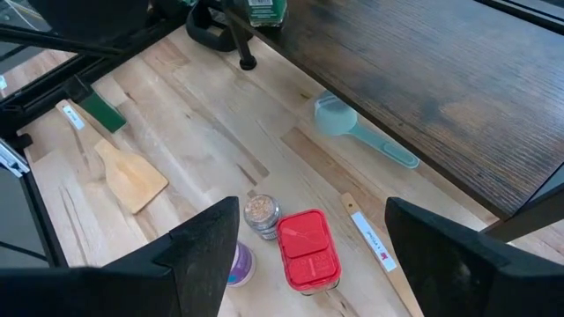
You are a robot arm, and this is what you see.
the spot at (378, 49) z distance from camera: 31.6 centimetres
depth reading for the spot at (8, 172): 47.6 centimetres
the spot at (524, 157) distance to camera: 23.2 centimetres
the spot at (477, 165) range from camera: 23.6 centimetres
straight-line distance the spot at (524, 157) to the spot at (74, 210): 53.7 centimetres
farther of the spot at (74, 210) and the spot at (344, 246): the spot at (74, 210)
